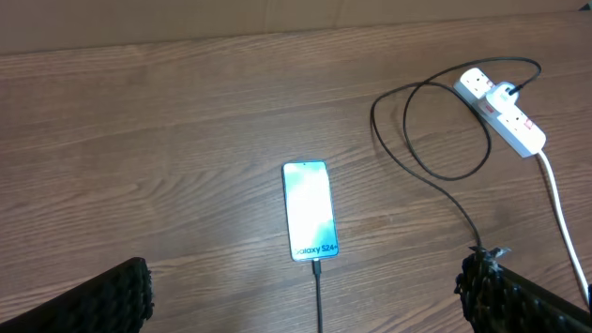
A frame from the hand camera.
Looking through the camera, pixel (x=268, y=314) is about 0.45 m away.
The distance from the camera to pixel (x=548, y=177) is 0.60 m.
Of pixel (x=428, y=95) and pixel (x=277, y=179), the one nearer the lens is pixel (x=277, y=179).
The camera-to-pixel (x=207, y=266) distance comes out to 0.45 m.
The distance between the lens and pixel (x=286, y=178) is 0.50 m.
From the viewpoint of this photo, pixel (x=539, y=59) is 0.69 m away.
